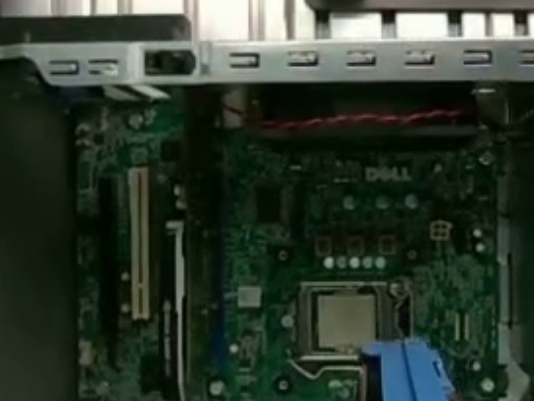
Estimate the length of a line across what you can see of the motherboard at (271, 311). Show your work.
Actual size ≈ 24.3 cm
Endpoints: (80, 311), (498, 313)
Apparent size = sqrt((498 - 80)^2 + (313 - 311)^2) = 418 px
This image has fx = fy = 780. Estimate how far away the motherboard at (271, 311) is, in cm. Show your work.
Distance = focal length * actual size / apparent size = 780 * 24.3 / 418 = 45.3 cm
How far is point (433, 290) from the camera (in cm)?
44.9
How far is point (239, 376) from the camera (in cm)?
44.8
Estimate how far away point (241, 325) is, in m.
0.448
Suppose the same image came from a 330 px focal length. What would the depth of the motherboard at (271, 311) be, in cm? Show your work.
Distance = focal length * actual size / apparent size = 330 * 24.3 / 418 = 19.2 cm
